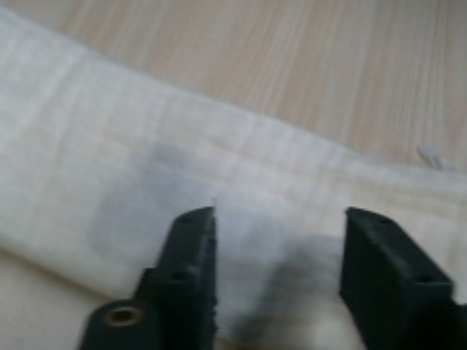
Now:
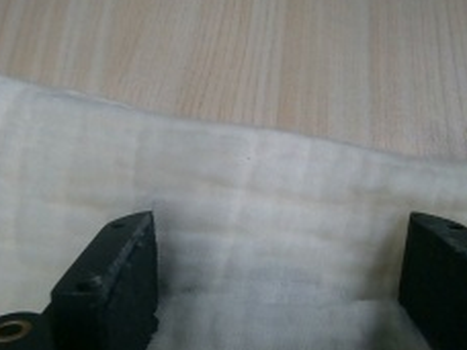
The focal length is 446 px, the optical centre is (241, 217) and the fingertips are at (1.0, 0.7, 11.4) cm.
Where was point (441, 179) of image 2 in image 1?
[386, 169]
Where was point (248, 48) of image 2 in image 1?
[266, 59]
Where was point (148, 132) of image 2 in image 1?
[175, 97]
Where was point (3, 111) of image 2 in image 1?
[69, 63]
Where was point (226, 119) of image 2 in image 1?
[238, 102]
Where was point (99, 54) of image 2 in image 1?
[149, 41]
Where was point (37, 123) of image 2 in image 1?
[94, 76]
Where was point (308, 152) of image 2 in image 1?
[290, 135]
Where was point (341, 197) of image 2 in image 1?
[308, 171]
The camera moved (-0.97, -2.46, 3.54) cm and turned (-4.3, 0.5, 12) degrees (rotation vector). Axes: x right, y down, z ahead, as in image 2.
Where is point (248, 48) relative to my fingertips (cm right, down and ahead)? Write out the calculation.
Match in image 1: (266, 59)
Lens distortion: small
Without the rotation = (266, 59) rotated by (4.3, -0.5, -12) degrees = (225, 19)
Shift in y = 19 - 48 = -29 px
Pixels from centre = 19 - 217 = -198 px
Depth = (focal length × move down - pixels from centre × move ahead) / shift = (446 × (-2.46) - (-198) × 3.54) / (-29) = (-1097.16 - (-700.92)) / (-29) = -396.24 / (-29) = 13.7 cm
Right of the camera = (x - centre x) × depth / focal length = (248 - 241) × 13.7 / 446 = 0.2 cm
Down from the camera = (y - centre y) × depth / focal length = (48 - 217) × 13.7 / 446 = -5.2 cm
From the fingertips = (right, down, depth) - fingertips = (0.2, -5.2, 13.7) - (1.0, 0.7, 11.4) = (-0.8, -5.9, 2.3) cm
Between the fingers? no
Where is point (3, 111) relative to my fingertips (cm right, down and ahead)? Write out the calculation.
Match in image 1: (69, 63)
Lens distortion: small
Without the rotation = (69, 63) rotated by (4.3, -0.5, -12) degrees = (27, 65)
Shift in y = 65 - 111 = -46 px
Pixels from centre = 65 - 217 = -152 px
Depth = (focal length × move down - pixels from centre × move ahead) / shift = (446 × (-2.46) - (-152) × 3.54) / (-46) = (-1097.16 - (-538.08)) / (-46) = -559.08 / (-46) = 12.2 cm
Right of the camera = (x - centre x) × depth / focal length = (3 - 241) × 12.2 / 446 = -6.5 cm
Down from the camera = (y - centre y) × depth / focal length = (111 - 217) × 12.2 / 446 = -2.9 cm
From the fingertips = (right, down, depth) - fingertips = (-6.5, -2.9, 12.2) - (1.0, 0.7, 11.4) = (-7.5, -3.6, 0.8) cm
Between the fingers? no
